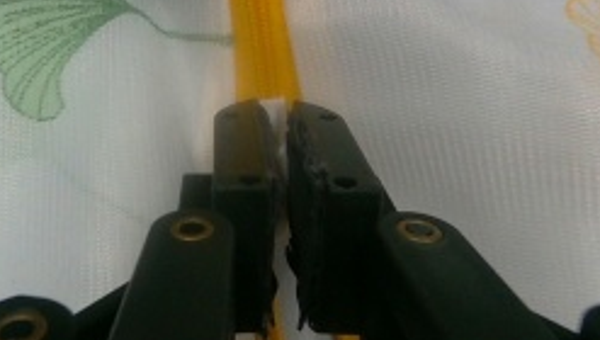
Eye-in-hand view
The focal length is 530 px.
<question>How far is the spot at <406, 15> from where the picture was taken?</question>
<answer>I'd say 0.106 m.</answer>
<question>Is the spot at <37, 59> at less than 0.2 m from the camera?</question>
<answer>yes</answer>
<question>How do the spot at <197, 66> and the spot at <348, 314> compare, which is closer to the camera?</question>
<answer>The spot at <348, 314> is nearer.</answer>
<question>Tell me the distance from the viewpoint to the spot at <491, 37>.</question>
<answer>The depth is 0.116 m.</answer>
<question>How far is the spot at <134, 207> from where the picture was taken?</question>
<answer>I'd say 0.101 m.</answer>
<question>What's the distance to the spot at <530, 151> from the camera position?</question>
<answer>Somewhere near 0.117 m.</answer>
